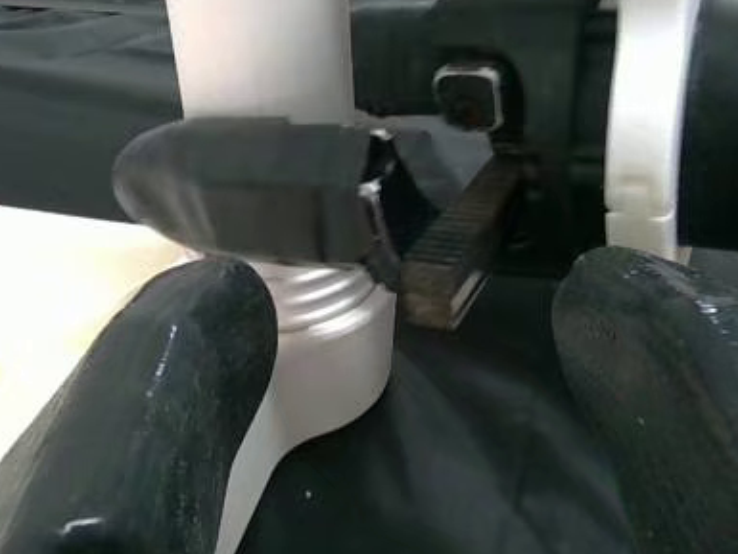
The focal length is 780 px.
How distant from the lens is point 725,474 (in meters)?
0.063

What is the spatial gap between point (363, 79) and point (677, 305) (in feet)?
0.351

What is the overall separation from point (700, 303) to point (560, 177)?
0.207 ft

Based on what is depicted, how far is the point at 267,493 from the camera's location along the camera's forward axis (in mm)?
192

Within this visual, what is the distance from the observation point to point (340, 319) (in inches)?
6.99

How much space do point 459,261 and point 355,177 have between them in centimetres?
2.1

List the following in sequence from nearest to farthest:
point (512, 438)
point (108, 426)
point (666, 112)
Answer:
1. point (108, 426)
2. point (666, 112)
3. point (512, 438)

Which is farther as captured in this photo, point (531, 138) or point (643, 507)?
point (531, 138)

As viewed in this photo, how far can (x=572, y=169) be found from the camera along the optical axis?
0.131 m

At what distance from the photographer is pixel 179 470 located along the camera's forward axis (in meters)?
0.065

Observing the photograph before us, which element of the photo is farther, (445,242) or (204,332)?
(445,242)

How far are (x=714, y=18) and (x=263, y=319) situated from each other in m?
0.082

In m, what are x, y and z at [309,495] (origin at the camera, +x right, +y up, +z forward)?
(-0.014, -0.053, 0.192)

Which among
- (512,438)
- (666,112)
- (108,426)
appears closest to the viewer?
(108,426)

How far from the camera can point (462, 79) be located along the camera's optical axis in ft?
0.450

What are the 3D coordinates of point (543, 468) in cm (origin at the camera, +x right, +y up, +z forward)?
(4.2, -4.7, 19.5)

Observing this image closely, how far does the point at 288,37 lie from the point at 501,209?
49mm

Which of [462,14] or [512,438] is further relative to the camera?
[512,438]

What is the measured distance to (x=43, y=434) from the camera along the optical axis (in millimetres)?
62

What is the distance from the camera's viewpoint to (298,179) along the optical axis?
0.125 metres

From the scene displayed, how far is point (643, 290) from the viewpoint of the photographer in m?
0.080

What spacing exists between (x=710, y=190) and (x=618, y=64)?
2.5cm

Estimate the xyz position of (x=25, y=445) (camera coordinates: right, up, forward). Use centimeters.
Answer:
(-2.7, -1.3, 6.3)
